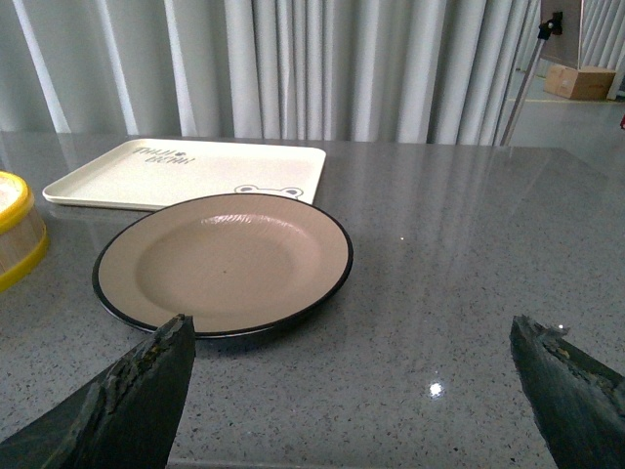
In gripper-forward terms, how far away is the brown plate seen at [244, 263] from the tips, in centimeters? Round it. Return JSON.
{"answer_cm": 24}
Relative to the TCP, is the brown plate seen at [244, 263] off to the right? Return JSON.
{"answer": false}
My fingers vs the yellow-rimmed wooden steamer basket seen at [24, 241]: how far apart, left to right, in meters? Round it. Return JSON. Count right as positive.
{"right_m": -0.30}
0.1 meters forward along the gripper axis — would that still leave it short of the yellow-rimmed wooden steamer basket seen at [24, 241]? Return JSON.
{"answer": true}
